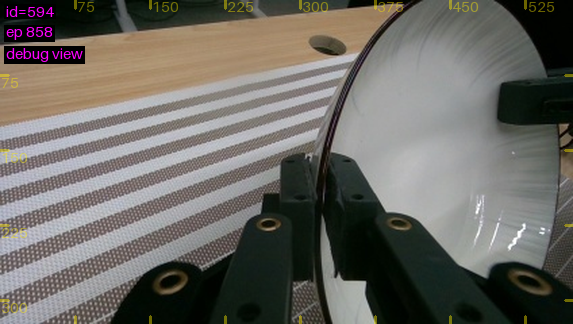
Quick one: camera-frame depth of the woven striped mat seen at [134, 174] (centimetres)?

20.3 cm.

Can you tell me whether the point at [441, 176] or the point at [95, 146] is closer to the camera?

The point at [441, 176].

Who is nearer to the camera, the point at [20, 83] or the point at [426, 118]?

The point at [426, 118].

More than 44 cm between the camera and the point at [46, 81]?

No.

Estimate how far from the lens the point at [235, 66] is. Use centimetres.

30.6 cm.

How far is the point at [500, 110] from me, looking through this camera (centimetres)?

16.7 cm.

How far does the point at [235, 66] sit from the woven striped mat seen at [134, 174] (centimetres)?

15.9 cm.

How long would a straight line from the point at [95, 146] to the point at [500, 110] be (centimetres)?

26.7 cm.

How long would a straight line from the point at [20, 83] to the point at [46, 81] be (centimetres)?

1.7 cm.

